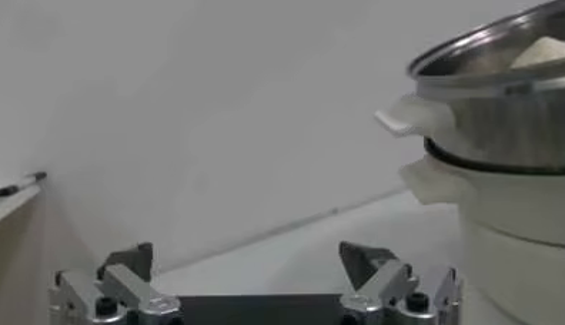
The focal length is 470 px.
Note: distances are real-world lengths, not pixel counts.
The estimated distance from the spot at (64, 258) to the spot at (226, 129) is 339 mm.
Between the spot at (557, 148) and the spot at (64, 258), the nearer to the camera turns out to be the spot at (557, 148).
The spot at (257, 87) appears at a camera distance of 692 mm.
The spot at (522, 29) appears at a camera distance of 508 mm.
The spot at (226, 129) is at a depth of 703 mm.
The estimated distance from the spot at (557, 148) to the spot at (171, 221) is 554 mm.
